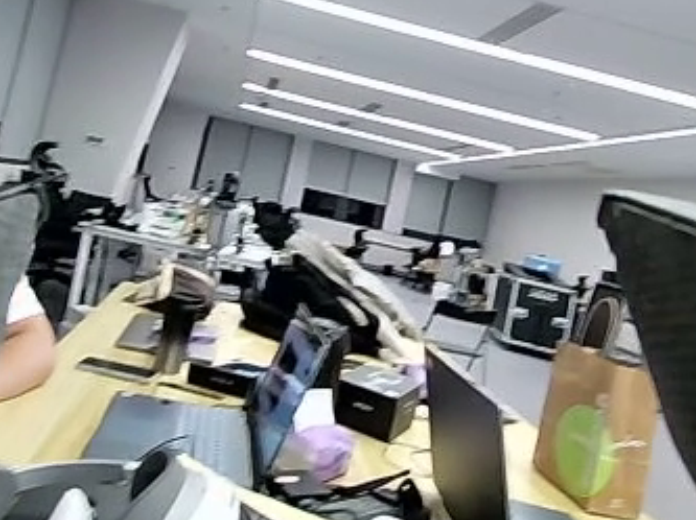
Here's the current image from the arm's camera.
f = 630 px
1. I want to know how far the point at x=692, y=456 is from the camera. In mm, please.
77
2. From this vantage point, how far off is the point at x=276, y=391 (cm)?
111
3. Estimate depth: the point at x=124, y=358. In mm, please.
1474
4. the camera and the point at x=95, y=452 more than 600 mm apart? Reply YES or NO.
YES
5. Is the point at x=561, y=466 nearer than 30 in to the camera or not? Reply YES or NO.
NO
